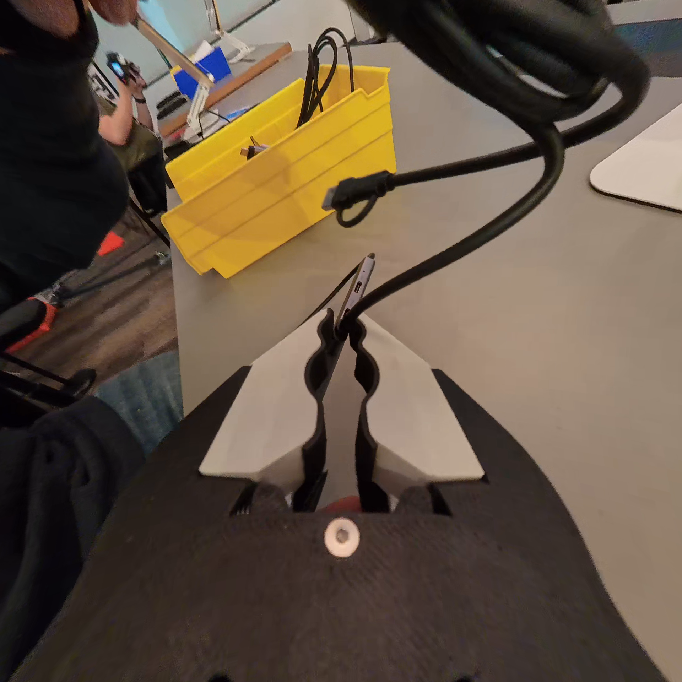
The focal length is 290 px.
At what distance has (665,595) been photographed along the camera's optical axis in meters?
0.11

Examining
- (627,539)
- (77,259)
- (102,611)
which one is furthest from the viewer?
(77,259)

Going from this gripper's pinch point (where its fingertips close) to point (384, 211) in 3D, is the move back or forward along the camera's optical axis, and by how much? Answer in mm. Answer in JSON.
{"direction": "forward", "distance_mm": 184}

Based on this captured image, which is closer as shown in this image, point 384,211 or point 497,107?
point 497,107

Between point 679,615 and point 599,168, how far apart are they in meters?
0.30

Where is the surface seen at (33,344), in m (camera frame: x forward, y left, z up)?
(2.370, 2.544, -0.028)

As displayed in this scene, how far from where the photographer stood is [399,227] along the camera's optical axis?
1.012 ft

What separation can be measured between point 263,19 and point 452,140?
5.13m

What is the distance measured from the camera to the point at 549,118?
6.9 cm

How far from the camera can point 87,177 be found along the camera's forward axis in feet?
0.75

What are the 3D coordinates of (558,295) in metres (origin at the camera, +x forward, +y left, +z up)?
(0.200, -0.152, 0.032)

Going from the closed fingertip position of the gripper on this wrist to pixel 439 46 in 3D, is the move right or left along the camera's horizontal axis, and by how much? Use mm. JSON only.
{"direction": "right", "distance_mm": 19}

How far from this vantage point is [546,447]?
0.15 m

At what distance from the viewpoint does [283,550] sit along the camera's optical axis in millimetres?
48

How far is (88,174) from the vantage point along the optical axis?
22.9cm

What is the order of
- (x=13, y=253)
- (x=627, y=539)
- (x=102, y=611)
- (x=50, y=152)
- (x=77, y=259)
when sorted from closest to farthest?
1. (x=102, y=611)
2. (x=627, y=539)
3. (x=50, y=152)
4. (x=13, y=253)
5. (x=77, y=259)

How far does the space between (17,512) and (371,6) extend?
13.72 inches

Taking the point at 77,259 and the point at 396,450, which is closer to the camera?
the point at 396,450

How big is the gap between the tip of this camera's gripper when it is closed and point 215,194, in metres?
0.24

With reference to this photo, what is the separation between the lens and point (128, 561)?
5.0cm

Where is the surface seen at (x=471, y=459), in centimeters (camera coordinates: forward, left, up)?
(6.7, -3.1, -2.8)

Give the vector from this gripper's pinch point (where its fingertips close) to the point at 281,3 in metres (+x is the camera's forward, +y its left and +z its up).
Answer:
(3.435, 0.742, 4.219)

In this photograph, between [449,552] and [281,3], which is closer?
[449,552]

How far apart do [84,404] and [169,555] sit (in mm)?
399

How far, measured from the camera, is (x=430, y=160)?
0.36m

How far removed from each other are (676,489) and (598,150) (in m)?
0.29

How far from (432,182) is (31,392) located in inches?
32.94
